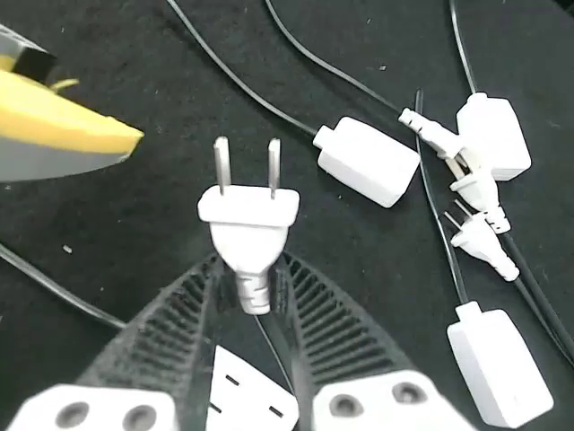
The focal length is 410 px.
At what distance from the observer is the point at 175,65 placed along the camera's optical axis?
0.764 feet

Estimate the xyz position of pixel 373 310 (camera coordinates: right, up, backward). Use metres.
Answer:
(0.047, -0.051, -0.210)

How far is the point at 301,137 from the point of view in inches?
9.25

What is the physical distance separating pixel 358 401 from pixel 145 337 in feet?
0.16

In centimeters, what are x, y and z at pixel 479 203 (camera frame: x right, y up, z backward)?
(11.2, 0.4, -23.3)

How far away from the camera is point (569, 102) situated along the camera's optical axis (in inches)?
11.50

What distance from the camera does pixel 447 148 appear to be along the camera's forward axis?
0.23 meters

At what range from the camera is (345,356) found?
89 mm

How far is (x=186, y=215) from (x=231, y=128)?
0.186ft

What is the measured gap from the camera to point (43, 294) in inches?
7.09

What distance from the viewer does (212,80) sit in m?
0.23

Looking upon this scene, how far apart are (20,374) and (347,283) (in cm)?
15.2

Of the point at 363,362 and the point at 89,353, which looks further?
the point at 89,353

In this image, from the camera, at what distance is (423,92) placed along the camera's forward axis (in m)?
0.26

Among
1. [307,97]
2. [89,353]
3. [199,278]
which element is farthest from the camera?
[307,97]

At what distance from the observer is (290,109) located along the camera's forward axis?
240mm

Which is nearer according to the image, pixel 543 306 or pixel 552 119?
pixel 543 306

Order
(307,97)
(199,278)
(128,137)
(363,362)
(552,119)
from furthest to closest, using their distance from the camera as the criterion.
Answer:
(552,119) → (307,97) → (128,137) → (199,278) → (363,362)

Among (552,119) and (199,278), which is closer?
(199,278)

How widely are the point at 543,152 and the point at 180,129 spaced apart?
23.4 cm

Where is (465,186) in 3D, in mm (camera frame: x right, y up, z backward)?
(106, 14, -236)

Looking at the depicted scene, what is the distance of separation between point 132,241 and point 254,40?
142mm

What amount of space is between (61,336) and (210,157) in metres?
0.11
